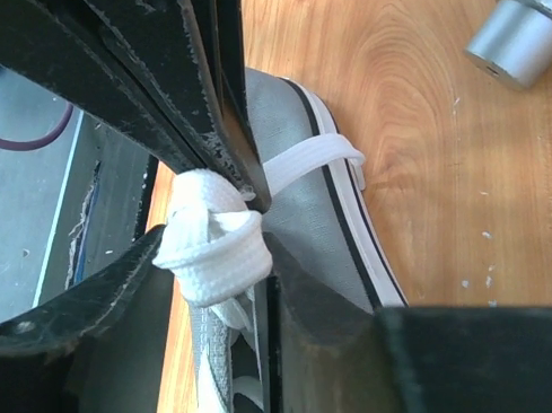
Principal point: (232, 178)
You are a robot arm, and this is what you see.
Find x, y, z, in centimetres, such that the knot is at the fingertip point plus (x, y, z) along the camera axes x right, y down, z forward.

(0.3, -0.4, -5.6)

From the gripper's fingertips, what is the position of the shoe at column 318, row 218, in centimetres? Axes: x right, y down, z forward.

(3.8, -0.4, 2.9)

